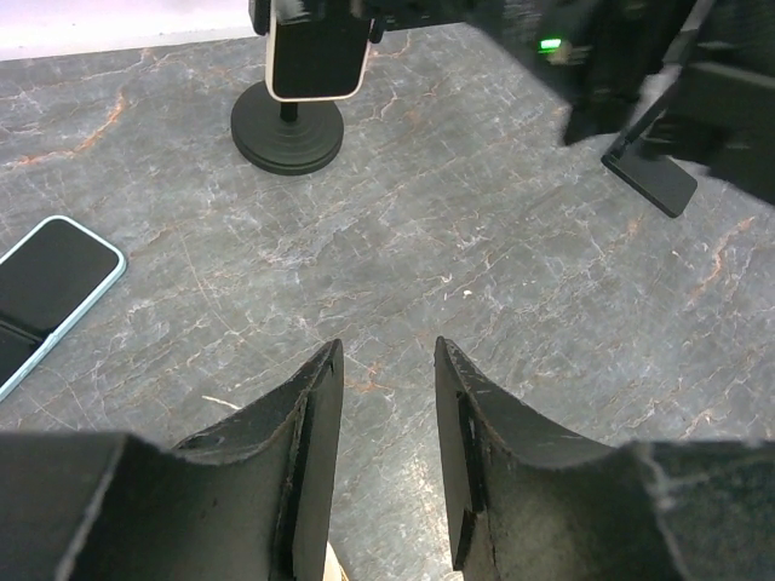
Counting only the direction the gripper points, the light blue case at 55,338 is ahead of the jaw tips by 13 centimeters.
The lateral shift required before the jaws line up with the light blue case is 26 centimeters to the left.
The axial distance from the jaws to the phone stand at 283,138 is 33 centimeters.
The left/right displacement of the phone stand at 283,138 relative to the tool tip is 11 centimeters to the left.
